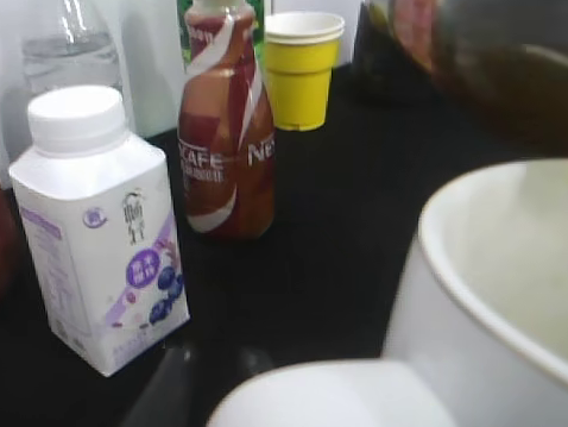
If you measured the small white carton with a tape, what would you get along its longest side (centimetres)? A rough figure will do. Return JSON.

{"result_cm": 12}

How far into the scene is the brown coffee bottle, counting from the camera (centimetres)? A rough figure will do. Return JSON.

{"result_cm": 32}

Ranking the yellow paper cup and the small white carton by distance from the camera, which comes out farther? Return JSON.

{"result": "yellow paper cup"}

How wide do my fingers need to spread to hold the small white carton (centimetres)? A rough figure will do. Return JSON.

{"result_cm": 7}

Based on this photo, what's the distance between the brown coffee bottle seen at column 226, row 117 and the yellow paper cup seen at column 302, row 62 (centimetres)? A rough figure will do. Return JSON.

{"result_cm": 18}

